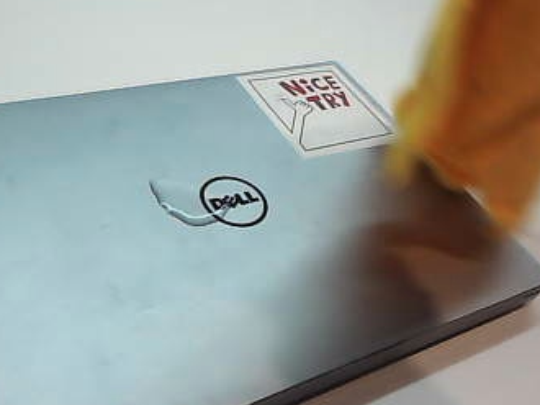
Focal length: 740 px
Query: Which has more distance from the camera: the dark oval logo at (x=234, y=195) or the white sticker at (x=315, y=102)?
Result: white sticker
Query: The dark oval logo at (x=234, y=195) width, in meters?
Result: 0.039
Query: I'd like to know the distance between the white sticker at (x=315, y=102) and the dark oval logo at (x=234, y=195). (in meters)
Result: 0.125
